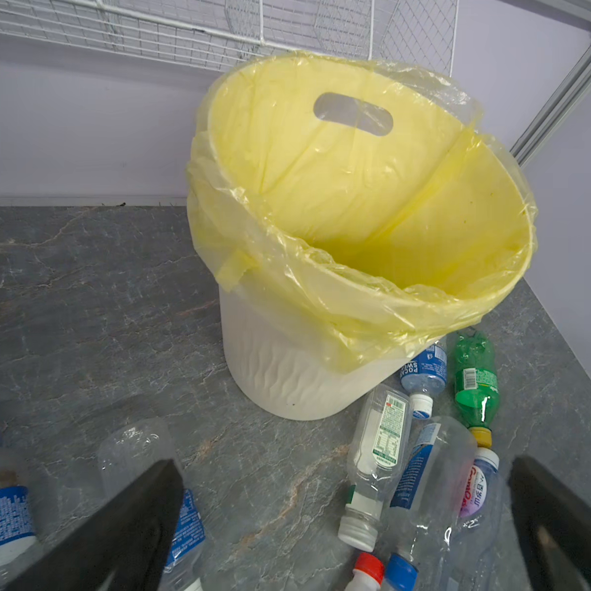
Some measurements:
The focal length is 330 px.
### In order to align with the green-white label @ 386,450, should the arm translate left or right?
To reach the green-white label @ 386,450, the hand has to go right.

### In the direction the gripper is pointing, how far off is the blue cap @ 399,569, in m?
Along the tool axis, the blue cap @ 399,569 sits beyond the tool tip by 0.12 meters.

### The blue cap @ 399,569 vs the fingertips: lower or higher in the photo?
In the photo, the blue cap @ 399,569 appears lower than the fingertips.

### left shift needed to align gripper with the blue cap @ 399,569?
no

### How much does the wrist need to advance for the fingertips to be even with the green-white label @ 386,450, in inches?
Ignoring sideways offset, the green-white label @ 386,450 is ahead of the fingertips along the tool axis by 8 inches.

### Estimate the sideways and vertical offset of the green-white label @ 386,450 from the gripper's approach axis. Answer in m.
To center the green-white label @ 386,450 on the tool axis, the gripper moves 0.06 meters to the right and 0.24 meters down.

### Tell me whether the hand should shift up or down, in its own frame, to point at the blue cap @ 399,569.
In the tool frame, pointing straight at the blue cap @ 399,569 requires the gripper to move down.

